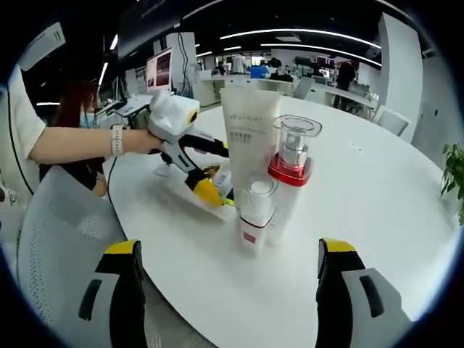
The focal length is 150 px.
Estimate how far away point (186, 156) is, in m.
0.239
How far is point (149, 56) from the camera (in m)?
3.399
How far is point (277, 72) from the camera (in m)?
2.169
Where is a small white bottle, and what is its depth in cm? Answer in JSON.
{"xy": [257, 206], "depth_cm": 12.2}
